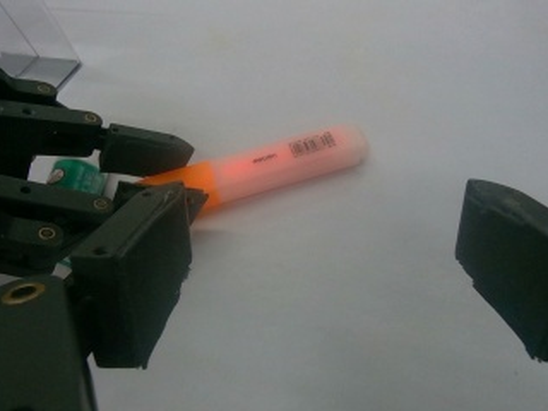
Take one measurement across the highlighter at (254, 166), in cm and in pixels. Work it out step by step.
True size ≈ 2.2 cm
Edges: (250, 151), (261, 191)
Apparent size = √((261 - 250)² + (191 - 151)²) = 41 px
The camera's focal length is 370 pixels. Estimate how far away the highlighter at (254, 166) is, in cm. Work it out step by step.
Depth = focal length · true size / apparent size = 370 · 2.2 / 41 = 19.9 cm
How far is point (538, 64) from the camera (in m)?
0.237
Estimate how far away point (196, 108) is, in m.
0.242
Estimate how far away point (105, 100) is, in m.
0.256
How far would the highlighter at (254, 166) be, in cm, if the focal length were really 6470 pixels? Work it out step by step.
Depth = focal length · true size / apparent size = 6470 · 2.2 / 41 = 347.2 cm
